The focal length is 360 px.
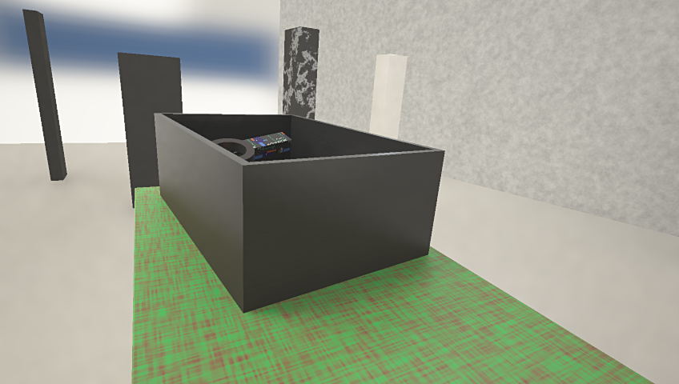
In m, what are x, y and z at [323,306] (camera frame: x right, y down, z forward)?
(-0.025, 0.175, 0.553)

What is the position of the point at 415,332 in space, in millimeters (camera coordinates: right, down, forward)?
(108, 199, 510)

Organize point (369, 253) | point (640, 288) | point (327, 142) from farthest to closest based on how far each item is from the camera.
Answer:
point (640, 288) > point (327, 142) > point (369, 253)

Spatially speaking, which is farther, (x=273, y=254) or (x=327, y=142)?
(x=327, y=142)

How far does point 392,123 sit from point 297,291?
184.2cm

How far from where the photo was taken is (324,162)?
531mm

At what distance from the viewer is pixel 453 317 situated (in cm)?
55.1

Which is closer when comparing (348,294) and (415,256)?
(348,294)

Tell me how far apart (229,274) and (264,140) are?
0.496 m

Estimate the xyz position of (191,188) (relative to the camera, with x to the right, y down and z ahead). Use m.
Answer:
(-0.281, -0.007, 0.687)

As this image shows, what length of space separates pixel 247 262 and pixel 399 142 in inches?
16.41

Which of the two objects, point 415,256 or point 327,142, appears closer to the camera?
point 415,256

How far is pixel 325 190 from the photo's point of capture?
21.50 inches

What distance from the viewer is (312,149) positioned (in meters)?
1.049

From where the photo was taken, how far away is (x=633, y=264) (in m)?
2.290

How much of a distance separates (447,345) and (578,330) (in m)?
1.486

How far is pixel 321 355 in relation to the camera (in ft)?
1.487

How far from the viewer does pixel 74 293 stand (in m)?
1.578

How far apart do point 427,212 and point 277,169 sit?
0.345m

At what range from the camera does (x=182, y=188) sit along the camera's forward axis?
29.67 inches

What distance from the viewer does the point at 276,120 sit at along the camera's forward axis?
3.621ft

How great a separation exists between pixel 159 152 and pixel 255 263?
1.853 ft

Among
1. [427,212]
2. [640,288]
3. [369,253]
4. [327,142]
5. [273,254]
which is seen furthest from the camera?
[640,288]
